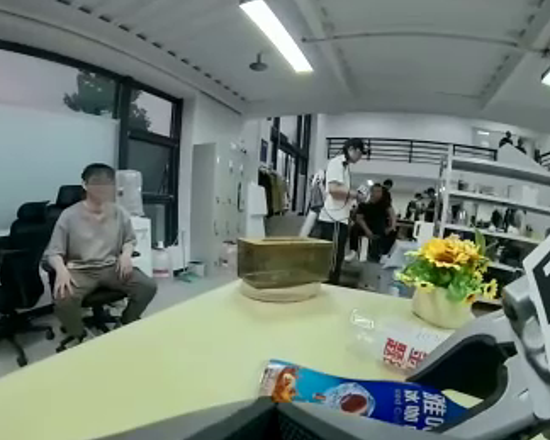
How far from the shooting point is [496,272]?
2.691 m

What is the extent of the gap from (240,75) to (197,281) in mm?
3019

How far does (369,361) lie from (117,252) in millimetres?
1785

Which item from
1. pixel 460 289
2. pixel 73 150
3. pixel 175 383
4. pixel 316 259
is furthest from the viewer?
pixel 73 150

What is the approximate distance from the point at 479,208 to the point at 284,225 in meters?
3.219

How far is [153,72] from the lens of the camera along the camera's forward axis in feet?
9.497

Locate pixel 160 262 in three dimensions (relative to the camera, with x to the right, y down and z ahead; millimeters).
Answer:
(-1337, 462, 2802)

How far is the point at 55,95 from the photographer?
213.1 cm

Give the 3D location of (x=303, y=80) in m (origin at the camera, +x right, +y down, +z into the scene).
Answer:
(0.417, -2.098, 3.747)

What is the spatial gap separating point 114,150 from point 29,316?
207.9cm

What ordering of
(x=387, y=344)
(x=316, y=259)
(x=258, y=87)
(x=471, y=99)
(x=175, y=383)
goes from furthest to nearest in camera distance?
(x=258, y=87) > (x=471, y=99) > (x=316, y=259) > (x=387, y=344) > (x=175, y=383)

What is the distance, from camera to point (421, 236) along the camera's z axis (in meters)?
2.267

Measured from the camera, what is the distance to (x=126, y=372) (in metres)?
0.241

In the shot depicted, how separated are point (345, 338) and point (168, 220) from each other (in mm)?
3748

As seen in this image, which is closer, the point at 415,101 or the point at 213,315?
the point at 213,315

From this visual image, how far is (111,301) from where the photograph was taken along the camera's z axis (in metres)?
1.456

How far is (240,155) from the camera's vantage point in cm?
396.8

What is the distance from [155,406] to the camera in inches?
7.71

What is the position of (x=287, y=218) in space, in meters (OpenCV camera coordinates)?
(0.247, -0.039, 5.033)

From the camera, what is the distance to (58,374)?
0.210 meters

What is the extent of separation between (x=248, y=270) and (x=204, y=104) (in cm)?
386.0

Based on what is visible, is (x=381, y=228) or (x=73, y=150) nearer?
(x=73, y=150)

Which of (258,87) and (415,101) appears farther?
(258,87)
